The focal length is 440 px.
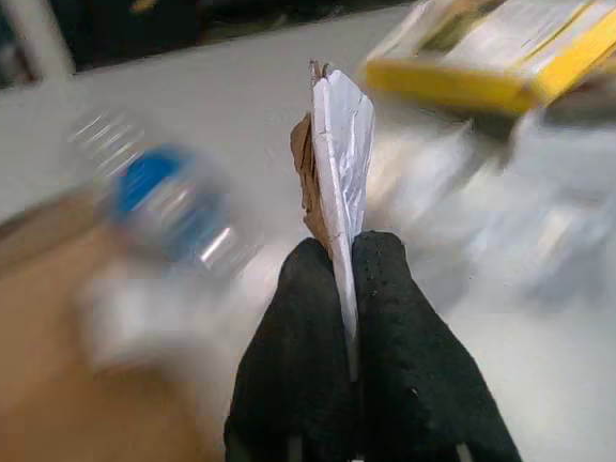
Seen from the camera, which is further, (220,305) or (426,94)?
(426,94)

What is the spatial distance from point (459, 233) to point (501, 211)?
3.2 centimetres

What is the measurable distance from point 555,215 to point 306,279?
7.57 inches

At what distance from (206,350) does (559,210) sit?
0.612 ft

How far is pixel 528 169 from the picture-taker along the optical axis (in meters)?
0.226

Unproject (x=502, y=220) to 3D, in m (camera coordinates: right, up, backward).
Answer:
(0.096, 0.005, -0.214)

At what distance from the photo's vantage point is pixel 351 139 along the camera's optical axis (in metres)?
0.094

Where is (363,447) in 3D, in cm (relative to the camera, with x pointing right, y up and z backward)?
(0.8, -3.2, -6.4)

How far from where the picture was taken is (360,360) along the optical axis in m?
0.067

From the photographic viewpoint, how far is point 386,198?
21.5 cm

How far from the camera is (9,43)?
2.882 feet

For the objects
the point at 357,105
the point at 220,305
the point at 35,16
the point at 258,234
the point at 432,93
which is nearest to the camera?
the point at 357,105

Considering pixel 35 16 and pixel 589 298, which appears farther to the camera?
pixel 35 16

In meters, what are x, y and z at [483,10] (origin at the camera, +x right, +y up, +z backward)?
(0.122, 0.154, -0.299)

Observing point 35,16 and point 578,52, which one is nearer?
point 578,52

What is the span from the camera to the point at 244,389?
0.203ft

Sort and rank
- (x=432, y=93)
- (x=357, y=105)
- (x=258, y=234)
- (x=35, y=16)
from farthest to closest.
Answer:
1. (x=35, y=16)
2. (x=432, y=93)
3. (x=258, y=234)
4. (x=357, y=105)

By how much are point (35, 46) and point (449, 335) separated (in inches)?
42.28

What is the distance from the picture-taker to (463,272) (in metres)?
0.190

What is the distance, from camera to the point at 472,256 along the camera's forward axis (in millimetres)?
194

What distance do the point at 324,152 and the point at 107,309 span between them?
0.404 ft

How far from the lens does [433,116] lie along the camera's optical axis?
0.328 metres

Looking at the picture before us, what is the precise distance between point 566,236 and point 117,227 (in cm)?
20.8
